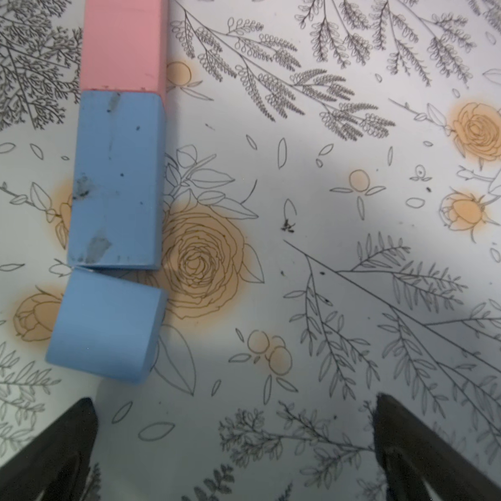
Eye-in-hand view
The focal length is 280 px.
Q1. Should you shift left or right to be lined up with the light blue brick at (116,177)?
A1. Left

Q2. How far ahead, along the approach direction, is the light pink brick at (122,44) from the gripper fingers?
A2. 2.8 inches

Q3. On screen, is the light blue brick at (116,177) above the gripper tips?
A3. Yes

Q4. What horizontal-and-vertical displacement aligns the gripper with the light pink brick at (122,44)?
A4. Left 1.8 inches, up 4.2 inches

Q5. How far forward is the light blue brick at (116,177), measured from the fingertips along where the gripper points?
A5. 1.6 inches

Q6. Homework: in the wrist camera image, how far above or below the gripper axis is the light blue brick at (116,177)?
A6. Up 2.6 inches

